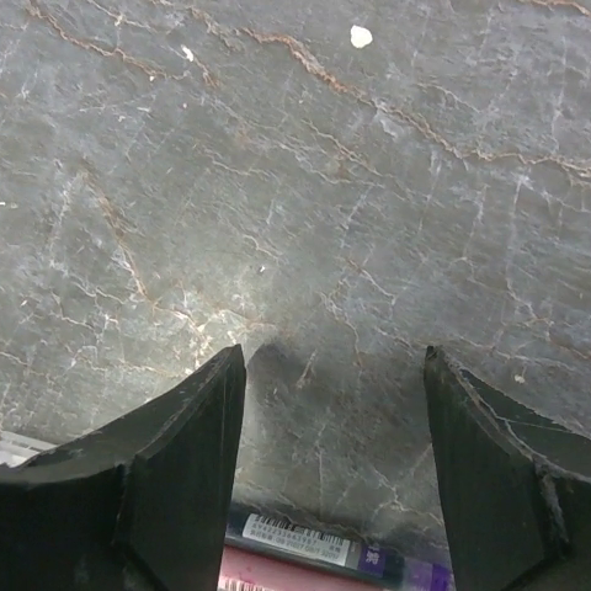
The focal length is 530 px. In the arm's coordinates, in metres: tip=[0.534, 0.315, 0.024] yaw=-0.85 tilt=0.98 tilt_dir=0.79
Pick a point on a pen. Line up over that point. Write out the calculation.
Pen: pixel (302, 554)
Spot straight below the gripper: (337, 356)
Gap right in the image: about -0.010 m
Gap up in the image: about -0.055 m
Image right, in the arm's axes = (cos(yaw), sin(yaw)) = (cos(-0.85), sin(-0.85)) = (0.660, -0.751)
Image up, in the arm's axes = (-sin(yaw), cos(yaw)) = (0.751, 0.660)
Move = gap right * image right + gap up * image up = -0.010 * (0.660, -0.751) + (-0.055) * (0.751, 0.660) = (-0.048, -0.029) m
New position = tip + move = (0.534, 0.315) + (-0.048, -0.029) = (0.486, 0.286) m
Length of the move = sqrt((-0.048)^2 + (-0.029)^2) = 0.056 m
Lined up before the move (within 0.02 m)? 0.056 >= 0.02, so no
